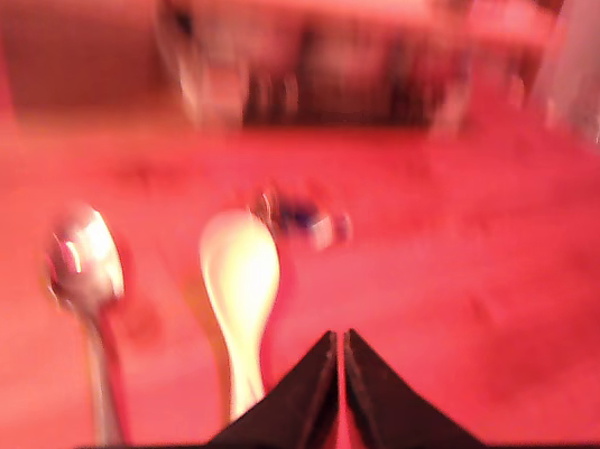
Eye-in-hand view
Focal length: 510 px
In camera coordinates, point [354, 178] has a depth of eighteen inches.
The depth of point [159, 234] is thirteen inches.
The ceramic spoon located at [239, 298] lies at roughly eleven inches from the camera.
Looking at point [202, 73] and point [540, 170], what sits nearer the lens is point [202, 73].
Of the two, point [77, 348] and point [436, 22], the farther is point [436, 22].
